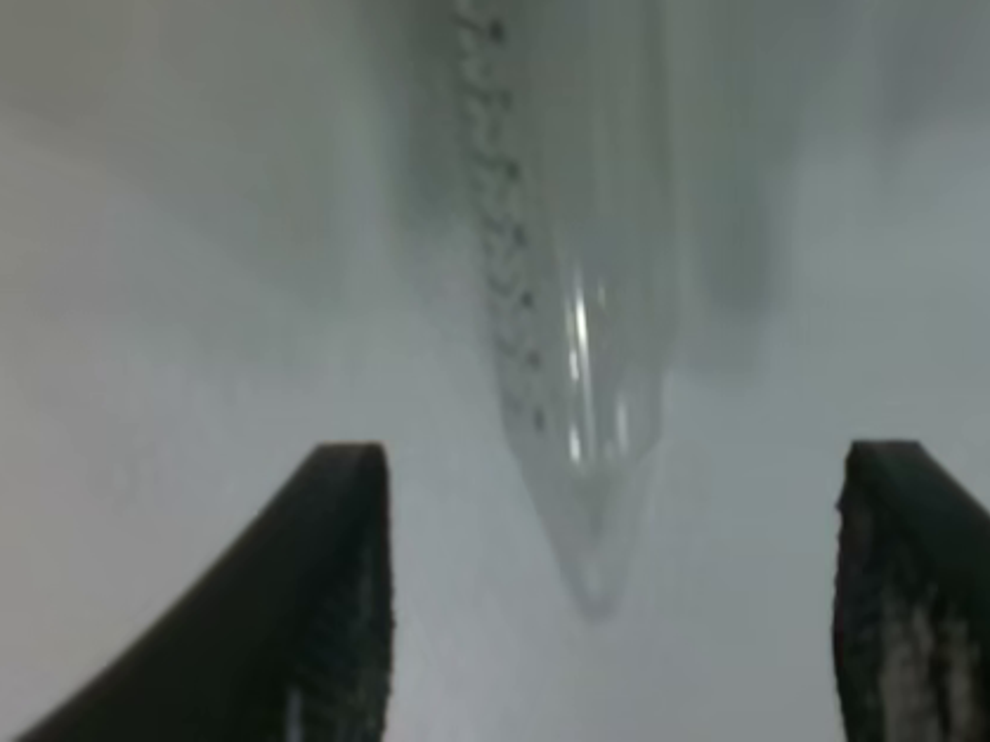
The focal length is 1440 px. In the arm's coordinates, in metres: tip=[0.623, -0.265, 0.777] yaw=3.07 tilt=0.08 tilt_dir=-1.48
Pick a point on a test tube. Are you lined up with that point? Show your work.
Test tube: pixel (561, 131)
Spot straight below the gripper: (581, 354)
Error right in the image ≈ -0.002 m
Error up in the image ≈ 0.025 m
Image right, in the arm's axes = (cos(yaw), sin(yaw)) = (cos(3.07), sin(3.07)) = (-0.997, 0.072)
Image up, in the arm's axes = (-sin(yaw), cos(yaw)) = (-0.072, -0.997)
Move = error right · image right + error up · image up = -0.002 · (-0.997, 0.072) + 0.025 · (-0.072, -0.997) = (0.000, -0.025) m
Goal = tip + move = (0.623, -0.265) + (0.000, -0.025) = (0.623, -0.290) m
Distance to move = √(0.000² + (-0.025)²) = 0.025 m
Lined up (within 0.02 m)? 0.025 ≥ 0.02, so no
